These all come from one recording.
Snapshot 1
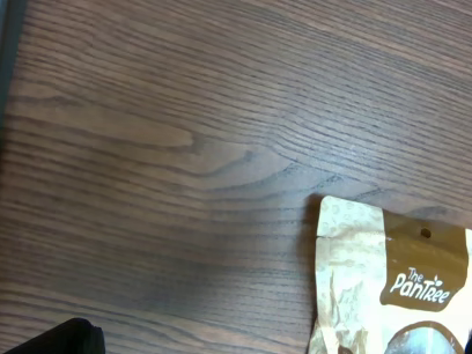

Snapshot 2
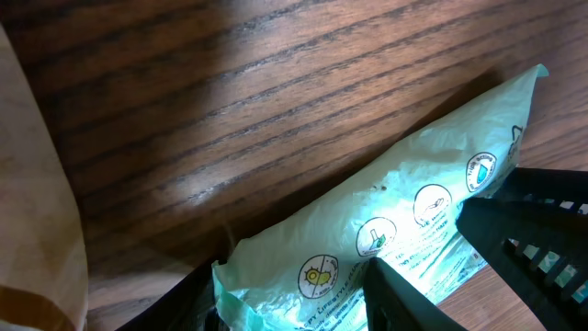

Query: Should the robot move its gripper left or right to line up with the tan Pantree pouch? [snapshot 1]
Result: Right.
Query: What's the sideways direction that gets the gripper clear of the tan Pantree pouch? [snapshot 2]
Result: Right.
